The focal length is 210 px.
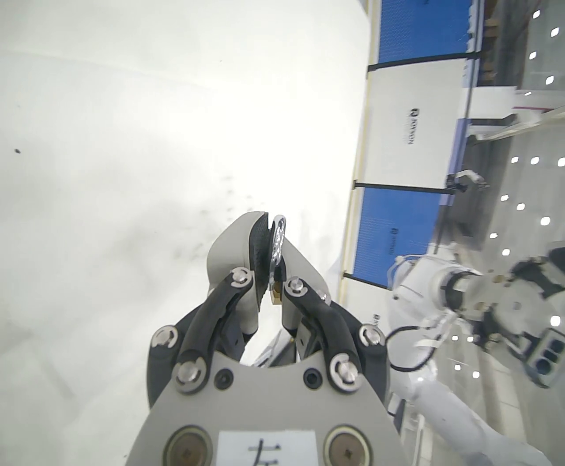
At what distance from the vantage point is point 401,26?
2.05 metres

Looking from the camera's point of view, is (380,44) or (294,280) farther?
(380,44)

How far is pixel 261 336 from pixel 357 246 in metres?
3.26

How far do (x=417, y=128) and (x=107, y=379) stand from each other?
10.184ft

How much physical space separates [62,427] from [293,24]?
41.6 centimetres

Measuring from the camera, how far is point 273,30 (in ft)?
0.66

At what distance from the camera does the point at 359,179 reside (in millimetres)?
2942

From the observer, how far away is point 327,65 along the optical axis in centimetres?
30.7

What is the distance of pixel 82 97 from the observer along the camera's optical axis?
3.98 inches

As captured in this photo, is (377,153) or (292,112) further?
(377,153)

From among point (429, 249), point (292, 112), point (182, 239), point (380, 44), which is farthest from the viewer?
point (429, 249)

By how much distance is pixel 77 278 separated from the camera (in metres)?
0.12

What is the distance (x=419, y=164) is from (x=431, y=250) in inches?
44.76

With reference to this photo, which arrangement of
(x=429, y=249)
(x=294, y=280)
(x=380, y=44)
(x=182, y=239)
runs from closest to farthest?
1. (x=294, y=280)
2. (x=182, y=239)
3. (x=380, y=44)
4. (x=429, y=249)

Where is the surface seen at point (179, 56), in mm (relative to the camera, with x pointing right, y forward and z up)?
(-64, 136, 120)

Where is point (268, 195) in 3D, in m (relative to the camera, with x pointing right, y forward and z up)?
(-0.007, 0.259, 0.047)

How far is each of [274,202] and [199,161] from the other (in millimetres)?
121

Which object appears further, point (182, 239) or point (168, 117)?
point (182, 239)

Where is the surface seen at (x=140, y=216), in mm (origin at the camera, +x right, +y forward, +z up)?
(-92, 143, 12)

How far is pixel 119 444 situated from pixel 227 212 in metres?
0.23

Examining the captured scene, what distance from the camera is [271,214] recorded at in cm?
27.5

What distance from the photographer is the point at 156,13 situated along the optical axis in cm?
11.7

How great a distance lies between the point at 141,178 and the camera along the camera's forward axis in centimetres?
13.7
